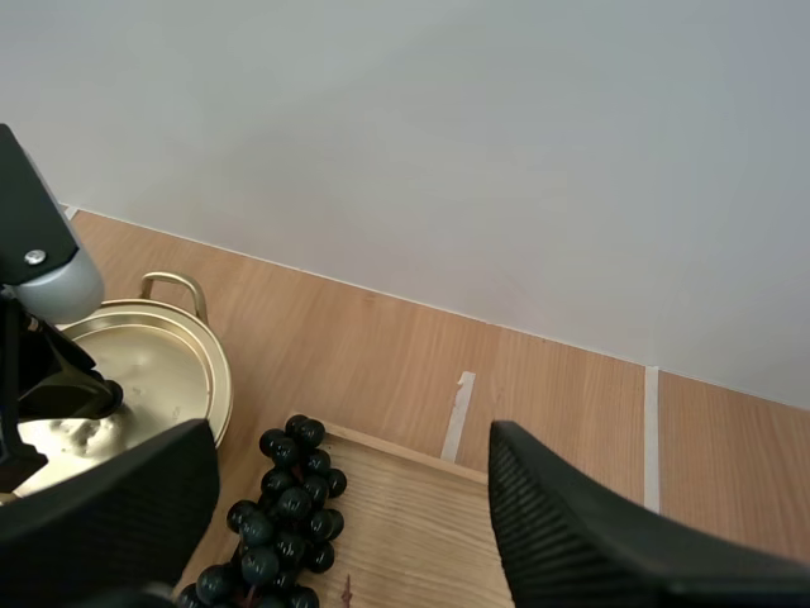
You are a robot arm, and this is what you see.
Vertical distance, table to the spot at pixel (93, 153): 9.1 centimetres
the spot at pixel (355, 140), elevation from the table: 17.3 centimetres
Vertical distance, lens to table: 39.3 centimetres
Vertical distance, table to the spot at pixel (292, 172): 12.8 centimetres
